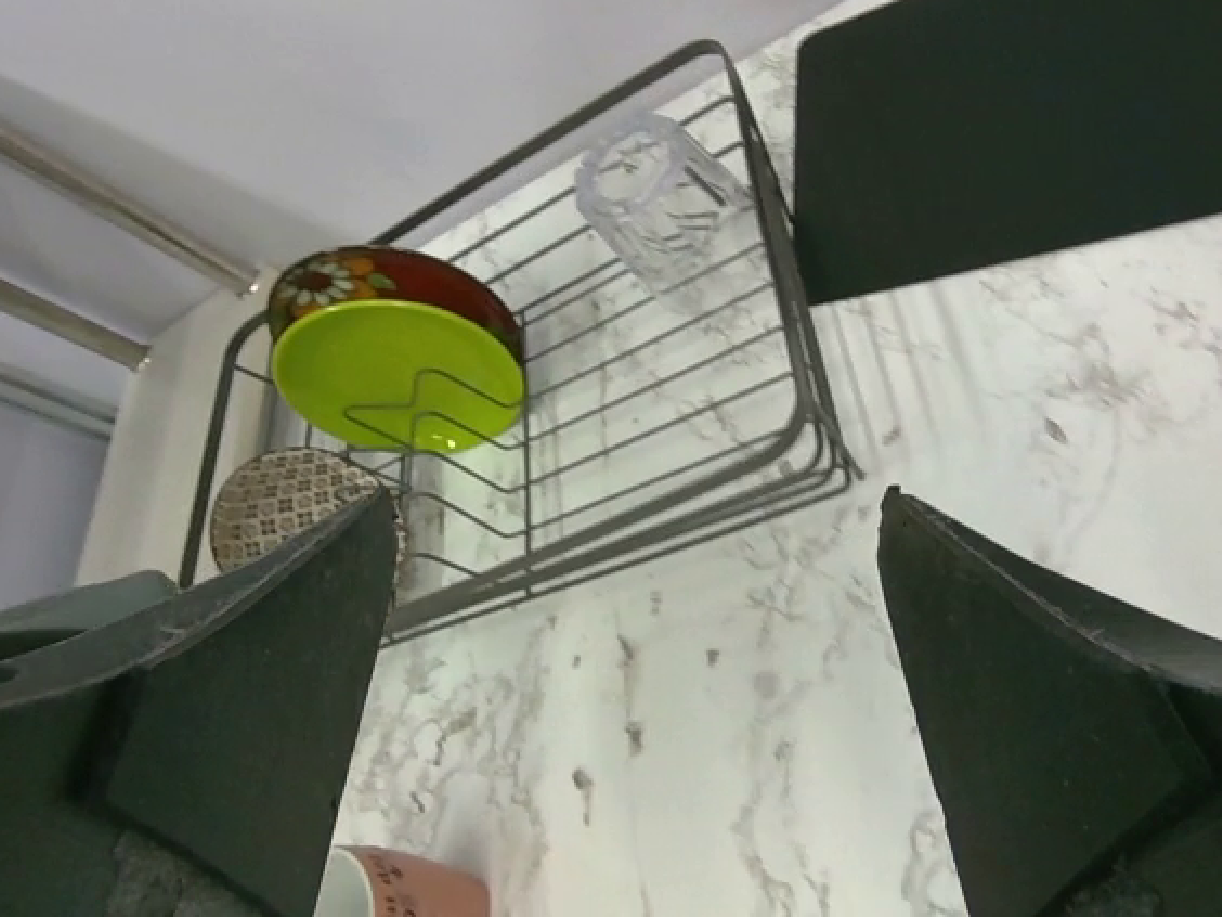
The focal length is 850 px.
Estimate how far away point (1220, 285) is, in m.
0.36
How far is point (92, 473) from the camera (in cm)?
87.9
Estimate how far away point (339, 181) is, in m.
0.67
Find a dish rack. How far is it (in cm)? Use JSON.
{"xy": [677, 428], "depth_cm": 49.1}
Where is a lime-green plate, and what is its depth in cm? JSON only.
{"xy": [382, 373], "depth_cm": 51.1}
